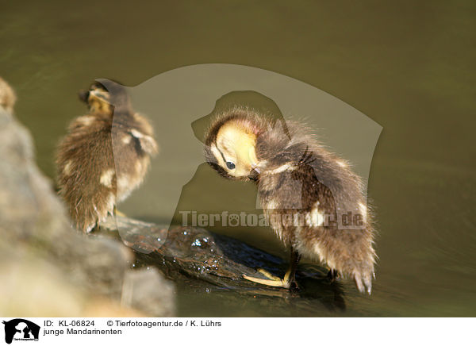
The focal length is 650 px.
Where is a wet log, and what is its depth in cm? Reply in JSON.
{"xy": [201, 255], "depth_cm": 38.6}
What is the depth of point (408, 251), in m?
0.41
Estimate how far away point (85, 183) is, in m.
0.39
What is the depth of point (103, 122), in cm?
40.9
